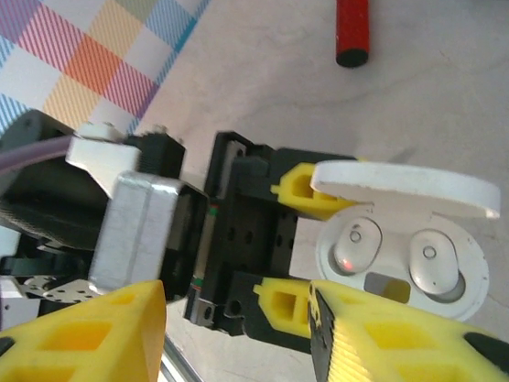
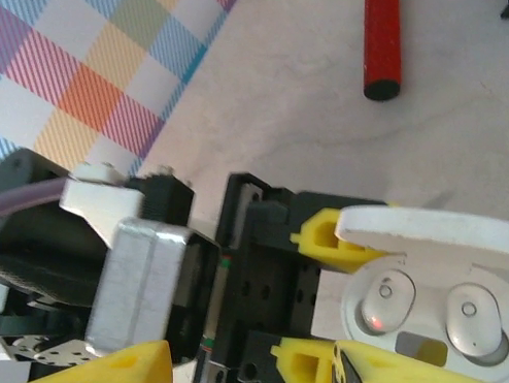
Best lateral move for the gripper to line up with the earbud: right.
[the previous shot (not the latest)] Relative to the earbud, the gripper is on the left.
